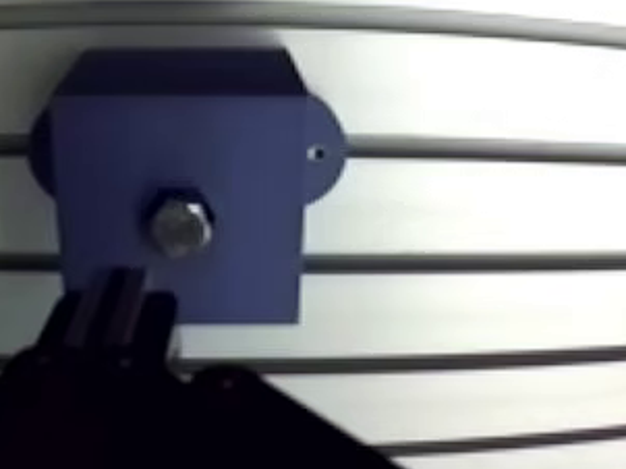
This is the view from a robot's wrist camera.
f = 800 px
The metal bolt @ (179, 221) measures 18 mm across.
